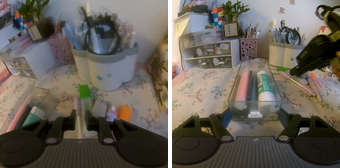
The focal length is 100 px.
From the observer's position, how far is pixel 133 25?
201 mm

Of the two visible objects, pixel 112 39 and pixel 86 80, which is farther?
pixel 86 80

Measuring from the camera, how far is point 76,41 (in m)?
0.171

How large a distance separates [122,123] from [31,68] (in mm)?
275

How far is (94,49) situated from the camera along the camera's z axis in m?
0.165

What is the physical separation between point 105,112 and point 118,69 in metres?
0.082

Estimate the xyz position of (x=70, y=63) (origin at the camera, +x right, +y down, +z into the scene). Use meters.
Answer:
(-0.044, -0.069, 0.314)

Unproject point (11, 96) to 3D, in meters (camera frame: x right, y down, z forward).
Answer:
(-0.247, 0.039, 0.260)

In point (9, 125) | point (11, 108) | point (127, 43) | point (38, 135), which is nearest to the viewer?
point (38, 135)

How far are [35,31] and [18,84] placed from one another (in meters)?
0.198

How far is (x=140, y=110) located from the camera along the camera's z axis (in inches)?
6.45

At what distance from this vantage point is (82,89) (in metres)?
0.214

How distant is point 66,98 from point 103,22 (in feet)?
0.582

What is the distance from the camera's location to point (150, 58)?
0.768 ft

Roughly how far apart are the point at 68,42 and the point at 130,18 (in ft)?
0.636

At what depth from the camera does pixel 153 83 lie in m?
0.194

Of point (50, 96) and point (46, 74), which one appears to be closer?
point (50, 96)

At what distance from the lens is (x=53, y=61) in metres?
0.336

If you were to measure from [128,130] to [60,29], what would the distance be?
0.285 m

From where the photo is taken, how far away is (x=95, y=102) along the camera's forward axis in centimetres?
19.8

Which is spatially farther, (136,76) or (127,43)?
(136,76)

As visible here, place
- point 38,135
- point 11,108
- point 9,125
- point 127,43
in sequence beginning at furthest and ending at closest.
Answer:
point 11,108, point 9,125, point 127,43, point 38,135

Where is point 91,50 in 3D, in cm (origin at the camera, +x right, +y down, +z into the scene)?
(1.5, -6.1, 16.7)
